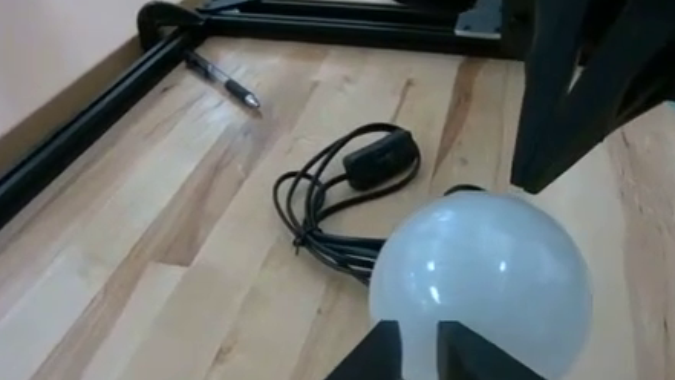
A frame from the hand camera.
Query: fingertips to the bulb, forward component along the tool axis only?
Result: 1.6 cm.
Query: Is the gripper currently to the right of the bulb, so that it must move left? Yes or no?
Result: No.
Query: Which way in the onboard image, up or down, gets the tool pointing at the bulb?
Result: Up.
